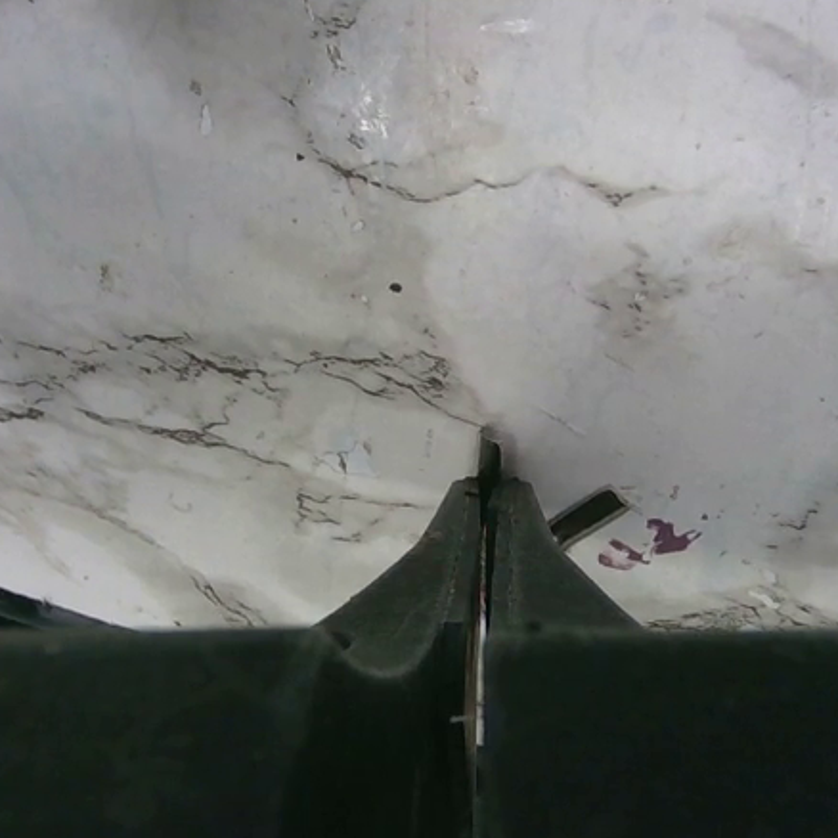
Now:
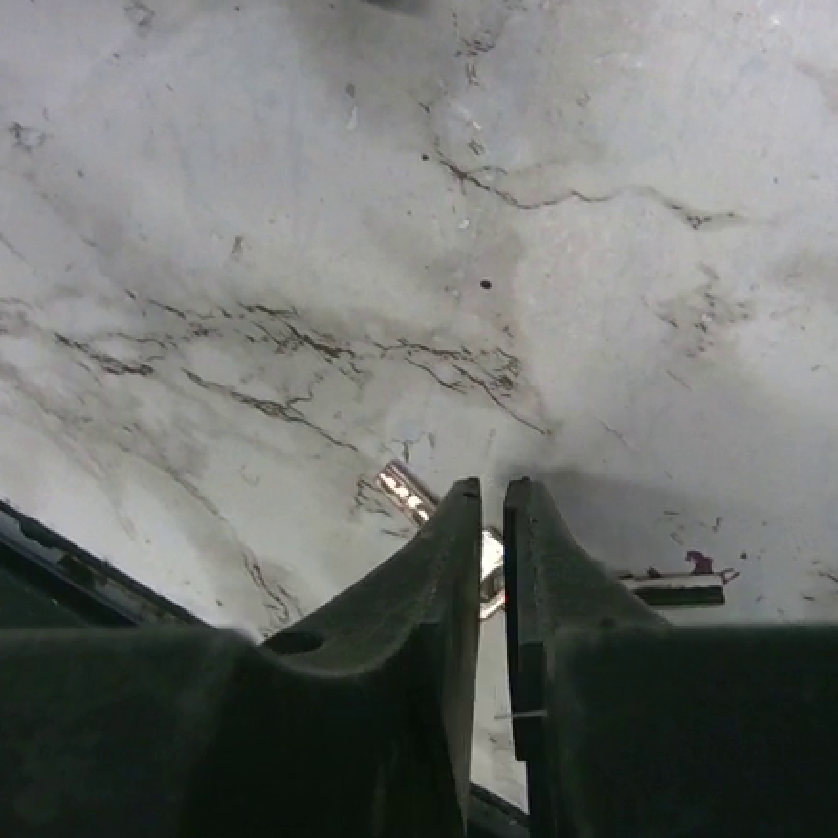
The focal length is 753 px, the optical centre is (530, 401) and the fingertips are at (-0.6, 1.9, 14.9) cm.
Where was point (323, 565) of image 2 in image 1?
[280, 578]
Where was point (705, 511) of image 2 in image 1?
[661, 482]
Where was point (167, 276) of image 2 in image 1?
[31, 315]
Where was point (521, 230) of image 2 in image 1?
[424, 226]
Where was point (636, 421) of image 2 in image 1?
[579, 407]
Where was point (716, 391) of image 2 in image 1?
[659, 368]
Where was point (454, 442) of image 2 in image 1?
[391, 447]
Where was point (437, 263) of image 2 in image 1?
[337, 270]
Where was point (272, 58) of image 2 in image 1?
[91, 56]
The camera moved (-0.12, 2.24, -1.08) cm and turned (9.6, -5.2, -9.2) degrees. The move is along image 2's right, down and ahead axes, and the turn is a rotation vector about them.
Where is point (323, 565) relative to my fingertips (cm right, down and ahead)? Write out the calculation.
Same point in image 1: (280, 578)
Lens distortion: small
Without the rotation = (280, 578) rotated by (-9.6, 5.2, 9.2) degrees = (308, 671)
Shift in y = 671 - 565 = 106 px
Pixels from centre = 671 - 401 = 270 px
Depth = (focal length · move down - pixels from centre · move ahead) / shift = (753 · 2.24 - 270 · (-1.08)) / 106 = (1686.72 - (-291.6)) / 106 = 1978.32 / 106 = 18.7 cm
Right of the camera = (x - centre x) · depth / focal length = (323 - 530) · 18.7 / 753 = -5.1 cm
Down from the camera = (y - centre y) · depth / focal length = (565 - 401) · 18.7 / 753 = 4.1 cm
From the fingertips = (right, down, depth) - fingertips = (-5.1, 4.1, 18.7) - (-0.6, 1.9, 14.9) = (-4.5, 2.2, 3.8) cm
Between the fingers? no
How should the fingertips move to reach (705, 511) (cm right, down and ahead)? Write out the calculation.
Same point in image 1: (661, 482)
Lens distortion: small
Without the rotation = (661, 482) rotated by (-9.6, 5.2, 9.2) degrees = (713, 643)
Shift in y = 643 - 511 = 132 px
Pixels from centre = 643 - 401 = 242 px
Depth = (focal length · move down - pixels from centre · move ahead) / shift = (753 · 2.24 - 242 · (-1.08)) / 132 = (1686.72 - (-261.36)) / 132 = 1948.08 / 132 = 14.8 cm
Right of the camera = (x - centre x) · depth / focal length = (705 - 530) · 14.8 / 753 = 3.4 cm
Down from the camera = (y - centre y) · depth / focal length = (511 - 401) · 14.8 / 753 = 2.2 cm
From the fingertips = (right, down, depth) - fingertips = (3.4, 2.2, 14.8) - (-0.6, 1.9, 14.9) = (4.0, 0.3, -0.1) cm
Between the fingers? maybe
